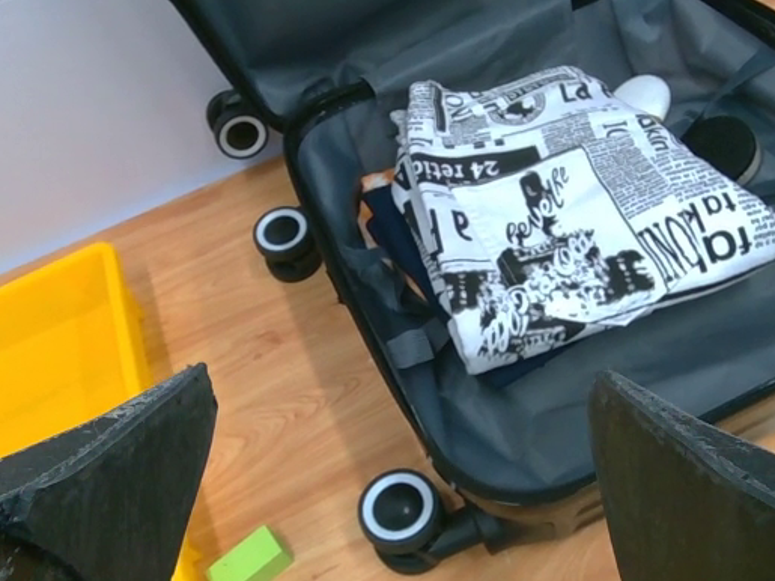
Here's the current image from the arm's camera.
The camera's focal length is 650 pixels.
What is the lateral distance, with direction, from the gripper tips to the small green block at (250, 565)?
a. 0.103m to the right
b. 0.103m to the left
Answer: b
Check whether the newspaper-print garment at (578, 225) lies right of the TCP.
a. No
b. Yes
Answer: b
How far should the end effector advance along its axis to be level with the newspaper-print garment at (578, 225)?
a. 0.441m
b. 0.252m
Answer: b
Robot, how far forward along the gripper's pointing direction is the wheel at (401, 504) from your fingertips?
a. 0.082m
b. 0.028m
c. 0.016m
d. 0.048m
Answer: a
Give the depth of the small green block at (250, 565) relative to the camera.
a. 0.433m
b. 0.298m
Answer: a
